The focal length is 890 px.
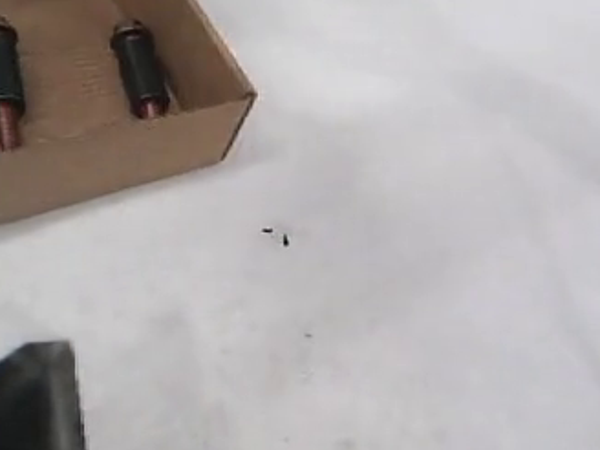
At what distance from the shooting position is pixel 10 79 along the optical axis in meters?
0.394

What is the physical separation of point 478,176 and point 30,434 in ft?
1.352

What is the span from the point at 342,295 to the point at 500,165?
146mm

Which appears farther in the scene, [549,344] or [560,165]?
[560,165]

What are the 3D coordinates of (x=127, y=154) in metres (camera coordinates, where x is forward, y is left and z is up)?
(0.375, 0.072, 0.030)

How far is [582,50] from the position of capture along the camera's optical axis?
60.3 cm

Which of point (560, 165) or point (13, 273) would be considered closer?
point (13, 273)

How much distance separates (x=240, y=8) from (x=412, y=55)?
108 mm

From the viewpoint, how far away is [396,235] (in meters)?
0.446

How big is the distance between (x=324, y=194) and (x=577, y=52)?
0.257 meters

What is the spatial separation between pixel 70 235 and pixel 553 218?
264 mm

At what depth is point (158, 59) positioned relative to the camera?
441 mm

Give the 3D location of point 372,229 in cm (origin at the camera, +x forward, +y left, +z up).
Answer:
(44.2, -3.6, -0.2)

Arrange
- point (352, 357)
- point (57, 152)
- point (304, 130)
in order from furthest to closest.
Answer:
point (304, 130) > point (352, 357) > point (57, 152)

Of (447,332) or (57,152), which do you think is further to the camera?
(447,332)

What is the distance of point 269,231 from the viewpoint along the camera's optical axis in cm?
41.6

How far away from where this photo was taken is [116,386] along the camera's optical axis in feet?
1.153

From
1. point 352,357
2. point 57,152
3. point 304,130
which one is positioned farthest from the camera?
point 304,130

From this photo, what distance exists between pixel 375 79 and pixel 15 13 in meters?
0.195

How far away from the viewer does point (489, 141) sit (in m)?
0.512

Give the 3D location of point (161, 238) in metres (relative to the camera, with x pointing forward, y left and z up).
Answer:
(0.395, 0.060, -0.006)

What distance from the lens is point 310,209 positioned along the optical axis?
435 millimetres

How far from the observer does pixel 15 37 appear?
40.8cm
